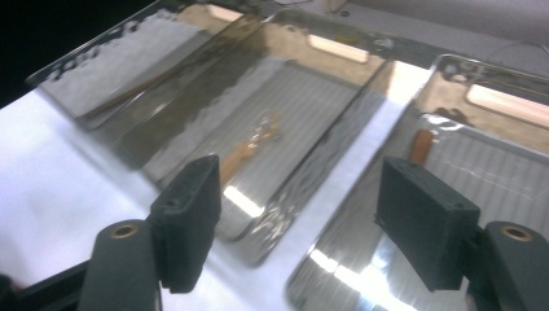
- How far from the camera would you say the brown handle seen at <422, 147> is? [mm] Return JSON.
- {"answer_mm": 288}
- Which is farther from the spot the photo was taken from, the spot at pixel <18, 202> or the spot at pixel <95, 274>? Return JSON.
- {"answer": "spot at pixel <18, 202>"}
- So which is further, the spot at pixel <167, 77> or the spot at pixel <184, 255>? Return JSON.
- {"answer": "spot at pixel <167, 77>"}
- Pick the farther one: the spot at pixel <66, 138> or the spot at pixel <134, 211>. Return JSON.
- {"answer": "spot at pixel <66, 138>"}
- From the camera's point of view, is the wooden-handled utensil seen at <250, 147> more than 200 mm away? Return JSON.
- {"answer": true}
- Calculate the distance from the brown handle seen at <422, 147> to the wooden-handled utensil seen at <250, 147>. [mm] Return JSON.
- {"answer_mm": 182}
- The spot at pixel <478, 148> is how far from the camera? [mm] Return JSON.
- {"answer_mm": 286}
